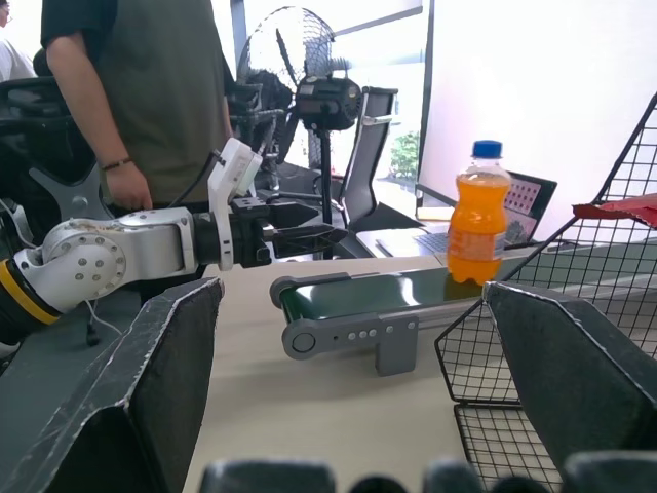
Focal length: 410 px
Question: Between pixel (x=200, y=69) and pixel (x=139, y=390), how far is it, in cm? Round it.
Answer: 106 centimeters

Question: What is the depth value of the person at pixel (x=132, y=92), in cm? Round it.
Answer: 92 centimeters

Question: Point to a fan, then give the depth in cm.
Answer: (x=307, y=104), 103 centimeters

